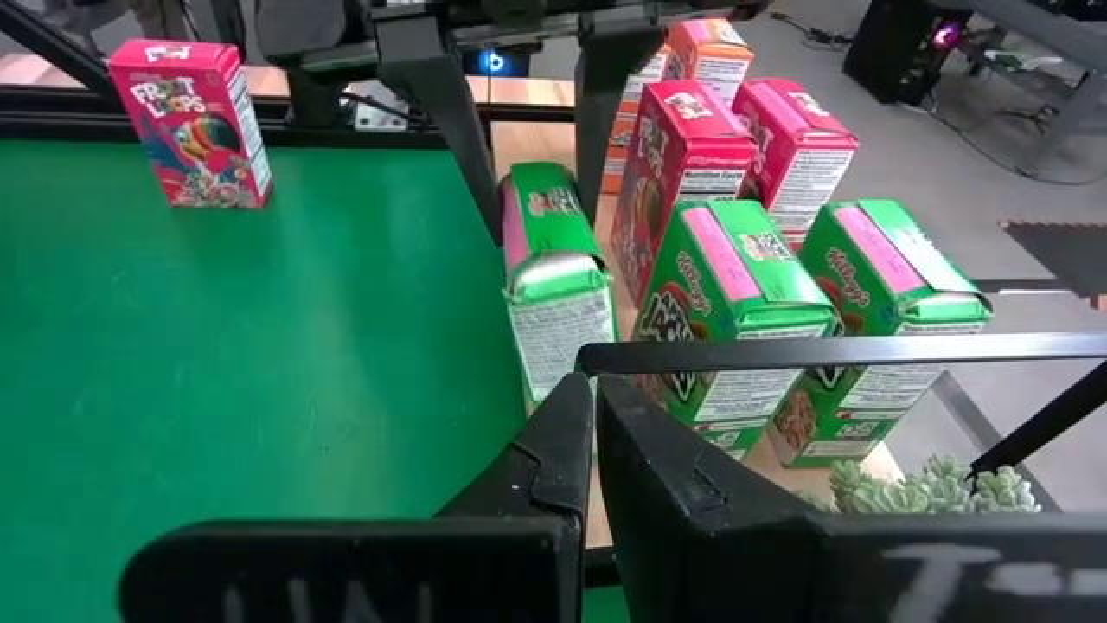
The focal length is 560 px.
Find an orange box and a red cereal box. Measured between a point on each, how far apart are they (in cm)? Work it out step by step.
Orange box: pixel (713, 54), depth ≈ 38.6 cm
Red cereal box: pixel (179, 78), depth ≈ 38.8 cm
Offset across the image ≈ 37.2 cm
Depth offset = 38.8 − 38.6 = 0.2 cm
Distance = √(offset across the image² + depth offset²) = √(37.2² + 0.2²) = 37.2 cm
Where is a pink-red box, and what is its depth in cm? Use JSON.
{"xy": [805, 144], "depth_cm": 29.9}
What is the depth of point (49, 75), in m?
0.591
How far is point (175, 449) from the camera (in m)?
0.312
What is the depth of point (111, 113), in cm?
52.1
